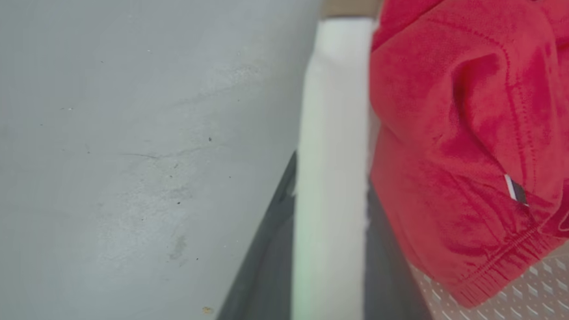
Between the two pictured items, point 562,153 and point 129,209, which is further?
point 129,209

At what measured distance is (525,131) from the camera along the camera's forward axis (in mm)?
143

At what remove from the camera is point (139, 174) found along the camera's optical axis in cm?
22.8

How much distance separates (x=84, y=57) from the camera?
212 millimetres

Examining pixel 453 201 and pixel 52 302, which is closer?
pixel 453 201

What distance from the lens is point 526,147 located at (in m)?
0.148

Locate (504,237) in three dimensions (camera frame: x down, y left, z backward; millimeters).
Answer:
(49, -137, -185)

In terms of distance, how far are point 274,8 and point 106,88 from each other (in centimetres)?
11.8

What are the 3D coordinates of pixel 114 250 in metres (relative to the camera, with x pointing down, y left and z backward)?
(0.063, 0.117, -0.247)

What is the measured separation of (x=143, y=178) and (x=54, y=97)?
2.99 inches

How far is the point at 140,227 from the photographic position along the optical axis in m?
0.239

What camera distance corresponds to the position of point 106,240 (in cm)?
24.5

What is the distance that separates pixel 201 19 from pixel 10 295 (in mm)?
255

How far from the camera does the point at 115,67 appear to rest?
0.211 meters

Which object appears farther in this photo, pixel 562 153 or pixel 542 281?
pixel 542 281

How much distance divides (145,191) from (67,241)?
0.236 feet

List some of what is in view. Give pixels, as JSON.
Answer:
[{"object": "red garment", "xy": [491, 125]}]

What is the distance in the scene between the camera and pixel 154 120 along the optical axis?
21.7cm
